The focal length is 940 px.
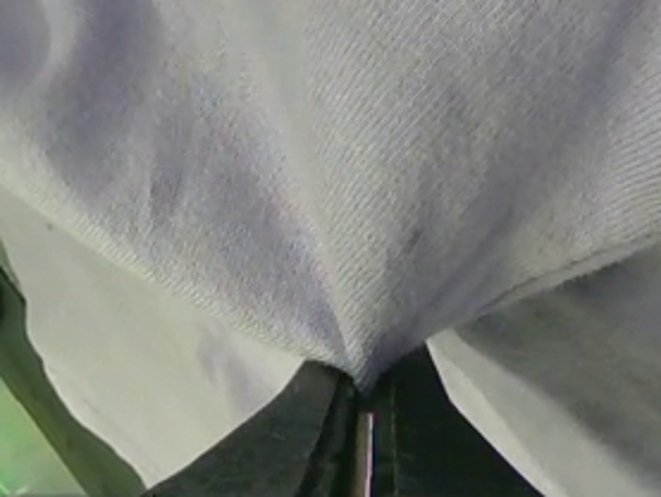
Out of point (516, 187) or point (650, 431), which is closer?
point (516, 187)

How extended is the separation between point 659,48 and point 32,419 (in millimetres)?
484

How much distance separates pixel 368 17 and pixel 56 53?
55mm

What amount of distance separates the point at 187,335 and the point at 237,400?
2.2 centimetres

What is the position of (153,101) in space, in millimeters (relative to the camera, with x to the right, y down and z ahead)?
(-25, -21, 136)

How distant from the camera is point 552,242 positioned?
4.27 inches

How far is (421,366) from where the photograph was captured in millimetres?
118

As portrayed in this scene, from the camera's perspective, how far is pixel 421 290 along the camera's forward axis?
114 mm

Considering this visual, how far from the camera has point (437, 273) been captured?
0.113 m

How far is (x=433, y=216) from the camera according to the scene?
109mm

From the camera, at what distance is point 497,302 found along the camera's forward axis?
4.58 inches

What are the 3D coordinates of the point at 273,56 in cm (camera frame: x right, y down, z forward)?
(-0.7, -2.5, 12.0)

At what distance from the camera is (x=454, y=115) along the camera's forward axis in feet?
0.343

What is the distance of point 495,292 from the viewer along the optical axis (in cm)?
11.5

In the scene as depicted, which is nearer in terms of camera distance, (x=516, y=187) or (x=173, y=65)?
(x=516, y=187)

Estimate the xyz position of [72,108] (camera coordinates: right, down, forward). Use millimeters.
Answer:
(-37, -20, 139)

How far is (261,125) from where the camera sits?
12.5cm

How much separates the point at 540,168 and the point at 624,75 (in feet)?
0.049

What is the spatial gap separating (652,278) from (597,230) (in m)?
0.017

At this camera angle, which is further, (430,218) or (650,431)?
(650,431)

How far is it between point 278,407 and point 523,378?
2.25 inches
